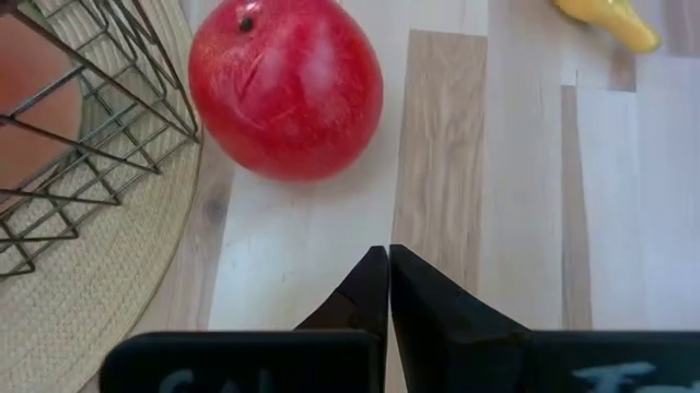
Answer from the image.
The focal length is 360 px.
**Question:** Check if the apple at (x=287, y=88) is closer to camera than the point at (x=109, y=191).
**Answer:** Yes

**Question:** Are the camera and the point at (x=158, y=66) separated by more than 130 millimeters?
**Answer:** Yes

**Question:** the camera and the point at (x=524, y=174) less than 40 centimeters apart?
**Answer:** Yes

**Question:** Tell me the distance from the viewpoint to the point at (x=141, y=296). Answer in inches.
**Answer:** The point at (x=141, y=296) sits about 7.0 inches away.

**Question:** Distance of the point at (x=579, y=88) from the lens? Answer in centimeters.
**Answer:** Roughly 20.3 centimeters.

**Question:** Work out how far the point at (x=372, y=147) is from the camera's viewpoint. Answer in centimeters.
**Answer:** Roughly 19.5 centimeters.

